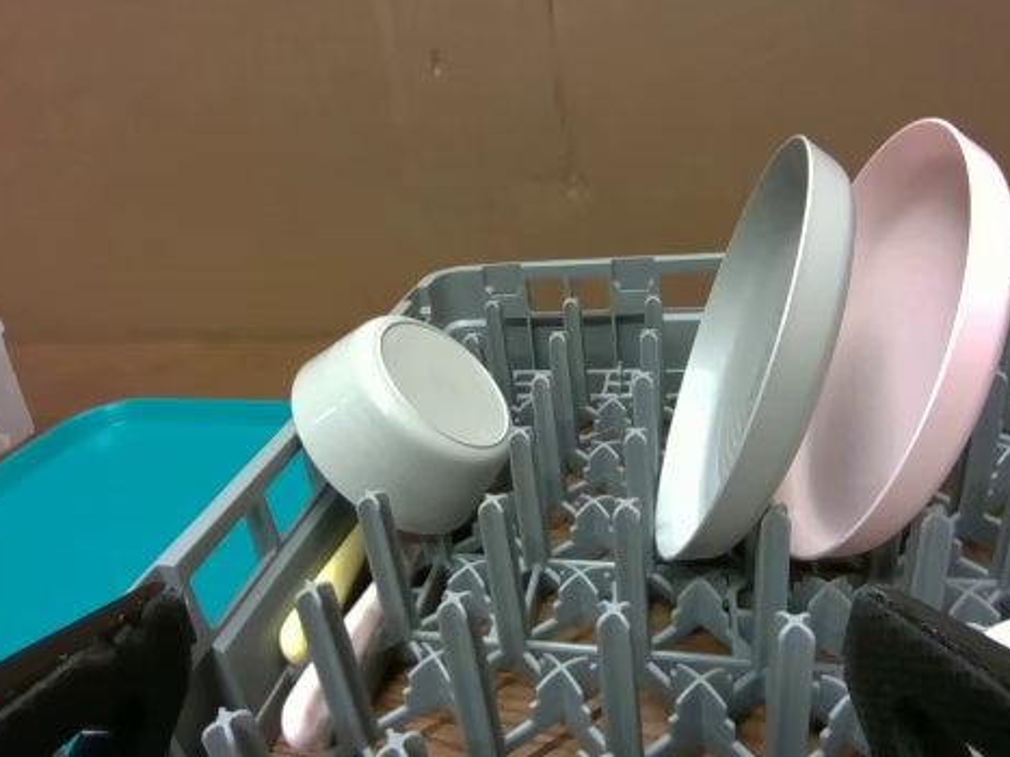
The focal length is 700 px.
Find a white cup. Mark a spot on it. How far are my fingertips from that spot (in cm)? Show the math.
Where the fingertips would meet: at (515, 621), depth ~ 9.5 cm
White cup: at (401, 409), depth ~ 31.5 cm
Forward = object depth - fingertip depth = 31.5 - 9.5 = 22.0 cm
Right of the fingertips ~ -5.2 cm
Down from the fingertips ~ -1.4 cm
Straight-line distance = sqrt(forward**2 + right**2 + down**2) = sqrt(22.0**2 + (-5.2)**2 + (-1.4)**2) = 22.6 cm
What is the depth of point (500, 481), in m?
0.397
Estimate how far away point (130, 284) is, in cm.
76.2
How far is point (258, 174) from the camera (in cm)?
66.0
